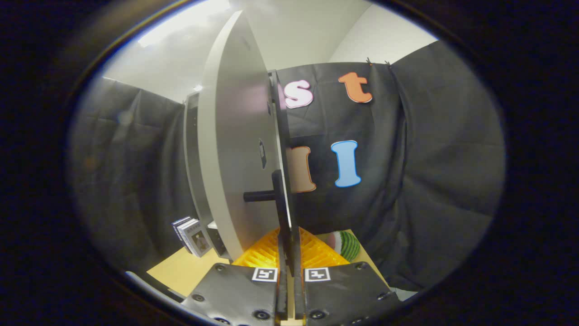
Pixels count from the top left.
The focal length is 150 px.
Prompt: I'd like to know the distance between pixel (394, 203) and the spot near (348, 244). I need it in centimetres. No need to be exact. Tell me briefly.
Response: Looks like 48cm.

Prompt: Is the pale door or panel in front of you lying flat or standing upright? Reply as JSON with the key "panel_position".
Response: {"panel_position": "upright"}

Prompt: How far from the camera would you say the spot near (192, 154) is in centimetres? No need to be exact. Tell me briefly.
Response: 48cm or so.

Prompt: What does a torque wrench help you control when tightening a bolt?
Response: How much turning force is applied.

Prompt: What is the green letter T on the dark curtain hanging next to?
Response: The T is orange, not green; it's beside a pale pink S.

Prompt: Is pixel (394, 203) located more distant from the camera compared to the spot near (348, 244)?
Response: yep

Prompt: Say the depth of pixel (388, 214). I need it in centimetres. No need to be exact. Tell me briefly.
Response: About 80cm from the camera.

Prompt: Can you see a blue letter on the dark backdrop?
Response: Yes, there's a blue one.

